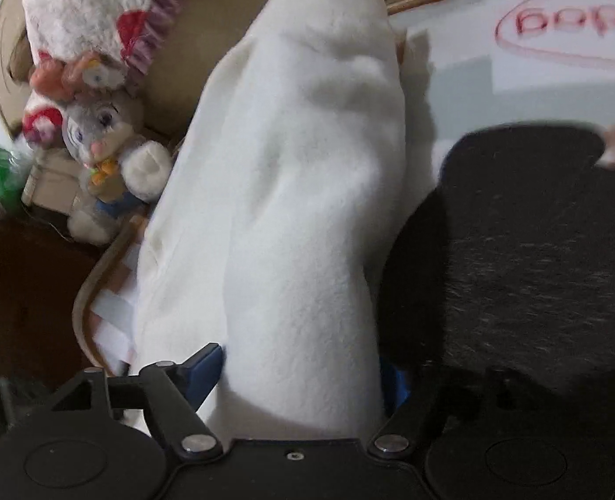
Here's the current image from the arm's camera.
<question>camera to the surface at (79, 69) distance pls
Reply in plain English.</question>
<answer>The image puts the surface at (79, 69) at a depth of 44.9 cm.</answer>
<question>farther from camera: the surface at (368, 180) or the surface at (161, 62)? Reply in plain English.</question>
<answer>Out of the surface at (368, 180) and the surface at (161, 62), the one further from the camera is the surface at (161, 62).</answer>
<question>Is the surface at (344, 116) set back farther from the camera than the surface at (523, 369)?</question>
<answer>Yes.</answer>
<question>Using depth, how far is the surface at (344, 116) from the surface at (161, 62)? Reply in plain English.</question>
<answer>In the real scene, the surface at (344, 116) and the surface at (161, 62) are separated by 54.0 cm, point to point.</answer>
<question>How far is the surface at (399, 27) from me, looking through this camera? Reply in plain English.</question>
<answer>The surface at (399, 27) has a depth from the camera of 23.7 cm.</answer>
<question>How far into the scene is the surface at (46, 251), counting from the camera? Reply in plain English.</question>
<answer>The camera's distance to the surface at (46, 251) comes out to 56.0 cm.</answer>
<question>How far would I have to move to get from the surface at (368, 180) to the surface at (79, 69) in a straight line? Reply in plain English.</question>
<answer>Measured point to point, the surface at (368, 180) and the surface at (79, 69) are 65.3 cm apart.</answer>
